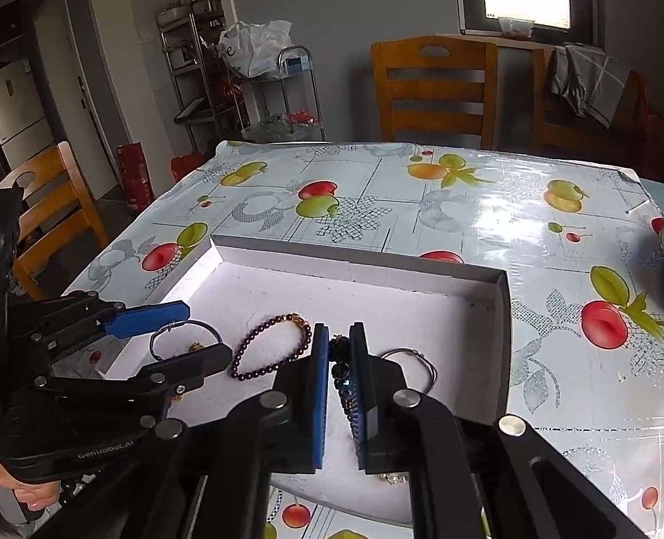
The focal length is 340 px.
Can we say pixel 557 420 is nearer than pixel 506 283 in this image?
Yes

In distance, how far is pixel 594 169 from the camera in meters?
0.40

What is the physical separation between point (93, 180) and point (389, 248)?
11.292 feet

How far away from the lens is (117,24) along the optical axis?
1448 mm

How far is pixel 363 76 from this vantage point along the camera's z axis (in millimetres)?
1150

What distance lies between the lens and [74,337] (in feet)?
0.51

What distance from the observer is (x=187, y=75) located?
6.956 feet

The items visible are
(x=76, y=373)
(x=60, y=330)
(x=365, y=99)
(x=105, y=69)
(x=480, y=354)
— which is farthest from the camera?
(x=105, y=69)

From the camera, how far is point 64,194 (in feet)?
2.82

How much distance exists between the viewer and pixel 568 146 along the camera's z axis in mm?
833

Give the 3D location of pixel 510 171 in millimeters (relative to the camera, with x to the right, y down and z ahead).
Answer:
(261, -141, 425)

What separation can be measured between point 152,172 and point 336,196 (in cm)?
228.7

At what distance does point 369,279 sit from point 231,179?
1.142 feet

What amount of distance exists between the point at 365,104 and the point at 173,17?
5.771ft

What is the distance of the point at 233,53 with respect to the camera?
0.99 metres

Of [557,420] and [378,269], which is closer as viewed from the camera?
[557,420]

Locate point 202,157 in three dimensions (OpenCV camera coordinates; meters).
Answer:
(-1.025, -0.873, 2.419)
